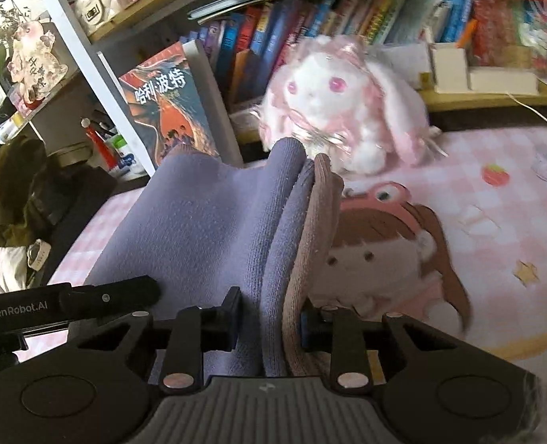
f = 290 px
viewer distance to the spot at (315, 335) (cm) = 8.9
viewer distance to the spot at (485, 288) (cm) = 20.0
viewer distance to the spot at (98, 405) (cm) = 4.2
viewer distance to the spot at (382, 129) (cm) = 31.8
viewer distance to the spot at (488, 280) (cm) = 20.2
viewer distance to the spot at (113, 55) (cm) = 44.4
